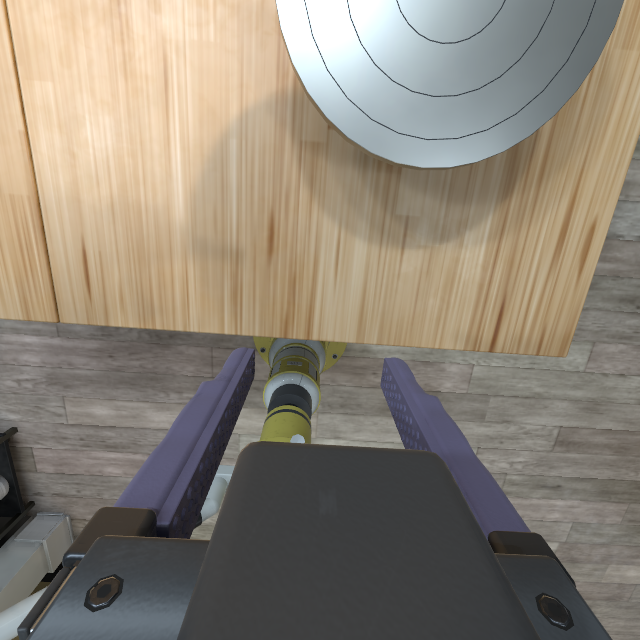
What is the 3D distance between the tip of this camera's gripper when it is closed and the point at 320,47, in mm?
284

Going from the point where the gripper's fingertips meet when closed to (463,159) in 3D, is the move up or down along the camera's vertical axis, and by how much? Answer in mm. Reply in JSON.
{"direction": "up", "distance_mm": 179}

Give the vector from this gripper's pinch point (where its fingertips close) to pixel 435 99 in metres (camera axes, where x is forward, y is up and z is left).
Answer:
(0.120, 0.226, -0.106)

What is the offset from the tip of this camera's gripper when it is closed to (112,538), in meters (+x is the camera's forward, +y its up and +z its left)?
(-0.113, -0.012, 0.035)

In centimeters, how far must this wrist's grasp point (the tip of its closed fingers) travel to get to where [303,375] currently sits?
69.4

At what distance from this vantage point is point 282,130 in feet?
1.30

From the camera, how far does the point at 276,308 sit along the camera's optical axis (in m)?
0.46

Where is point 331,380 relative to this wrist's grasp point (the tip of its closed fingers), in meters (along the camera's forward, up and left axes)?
(1.329, -0.262, -0.055)

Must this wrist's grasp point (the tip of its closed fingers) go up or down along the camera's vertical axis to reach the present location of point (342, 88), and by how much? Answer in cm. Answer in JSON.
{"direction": "up", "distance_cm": 23.3}

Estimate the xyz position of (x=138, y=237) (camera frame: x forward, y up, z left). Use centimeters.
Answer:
(43.1, 11.3, 24.8)

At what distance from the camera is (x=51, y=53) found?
0.37 m

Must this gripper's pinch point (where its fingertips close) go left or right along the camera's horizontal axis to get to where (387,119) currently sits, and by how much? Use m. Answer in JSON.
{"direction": "right", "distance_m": 0.063}

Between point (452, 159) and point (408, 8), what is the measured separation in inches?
4.99

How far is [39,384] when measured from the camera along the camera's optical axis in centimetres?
148.4

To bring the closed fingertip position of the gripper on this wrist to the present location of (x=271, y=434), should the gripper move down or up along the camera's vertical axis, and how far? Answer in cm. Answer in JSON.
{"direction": "down", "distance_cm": 20.6}

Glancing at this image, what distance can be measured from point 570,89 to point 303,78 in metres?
0.24

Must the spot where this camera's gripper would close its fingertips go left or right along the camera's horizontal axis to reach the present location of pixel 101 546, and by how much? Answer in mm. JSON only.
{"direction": "left", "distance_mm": 35}

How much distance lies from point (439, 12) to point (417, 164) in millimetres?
118

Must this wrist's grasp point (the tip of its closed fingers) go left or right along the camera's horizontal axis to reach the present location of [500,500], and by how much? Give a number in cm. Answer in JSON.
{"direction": "right", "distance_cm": 4.6}

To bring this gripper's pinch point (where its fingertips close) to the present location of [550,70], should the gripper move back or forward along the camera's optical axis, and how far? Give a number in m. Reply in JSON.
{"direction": "forward", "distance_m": 0.115}
